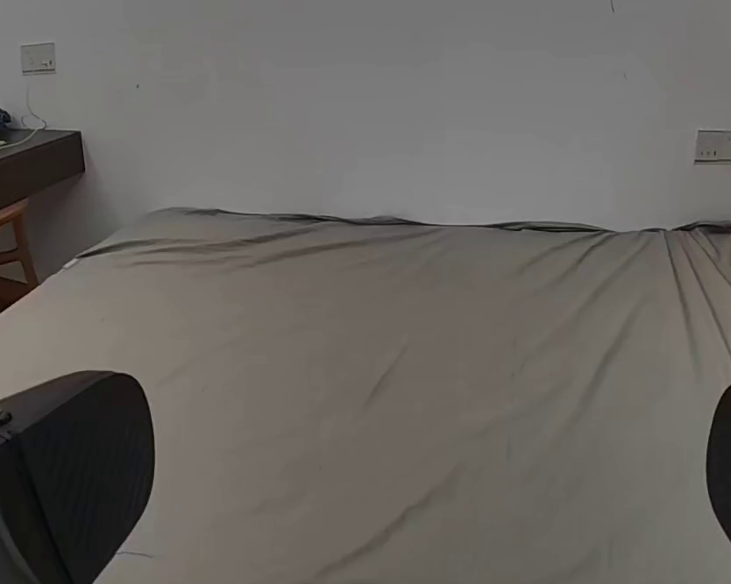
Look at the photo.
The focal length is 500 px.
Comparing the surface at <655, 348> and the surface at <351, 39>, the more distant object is the surface at <351, 39>.
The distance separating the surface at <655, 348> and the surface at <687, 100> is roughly 0.783 m.
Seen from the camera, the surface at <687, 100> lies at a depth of 1.102 m.
